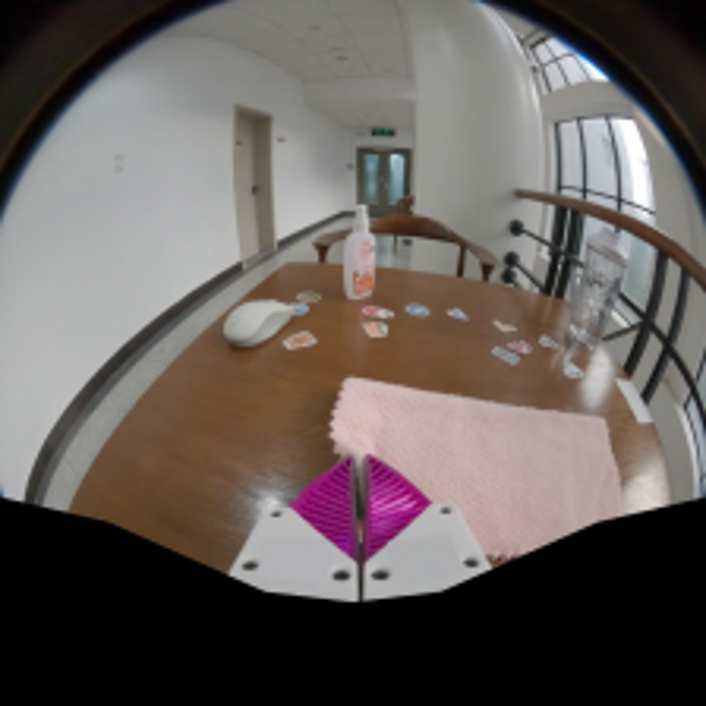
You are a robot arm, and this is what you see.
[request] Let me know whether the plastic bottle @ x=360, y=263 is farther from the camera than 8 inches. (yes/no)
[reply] yes
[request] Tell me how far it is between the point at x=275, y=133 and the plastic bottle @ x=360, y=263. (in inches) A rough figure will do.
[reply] About 150 inches apart.
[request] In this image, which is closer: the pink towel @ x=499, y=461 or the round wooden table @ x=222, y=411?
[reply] Should be the pink towel.
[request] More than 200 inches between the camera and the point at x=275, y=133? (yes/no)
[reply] no
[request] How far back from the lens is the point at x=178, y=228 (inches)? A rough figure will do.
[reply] It's roughly 69 inches from the lens.
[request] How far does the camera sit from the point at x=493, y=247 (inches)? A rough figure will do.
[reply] The depth is 50 inches.
